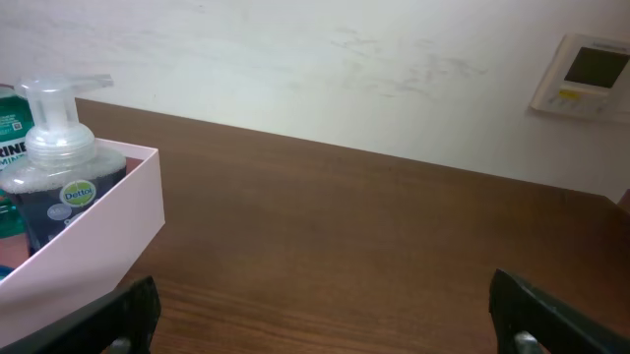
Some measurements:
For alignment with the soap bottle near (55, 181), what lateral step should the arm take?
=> Left by 19.2cm.
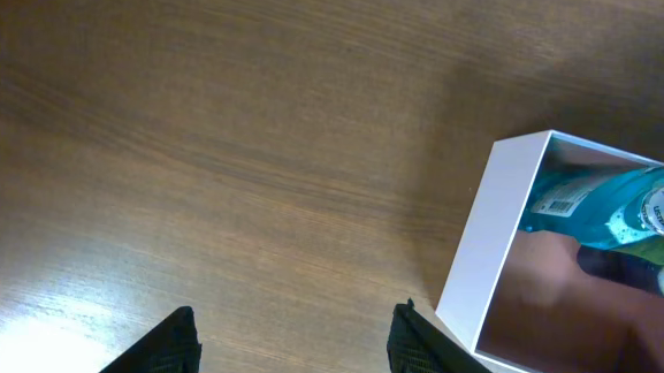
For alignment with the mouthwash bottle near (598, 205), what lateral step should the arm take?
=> Right by 21.8cm.
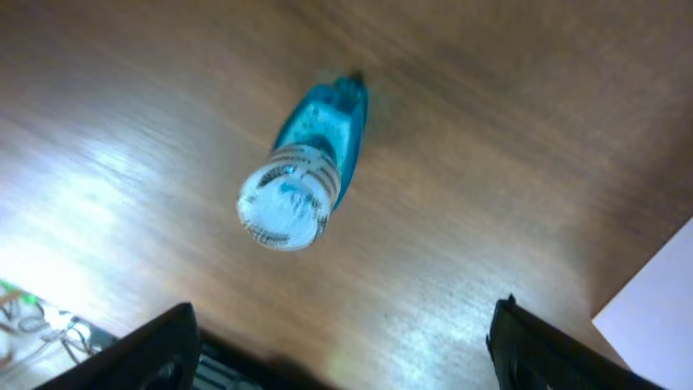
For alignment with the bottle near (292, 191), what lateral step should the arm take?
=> Left by 1.7cm.
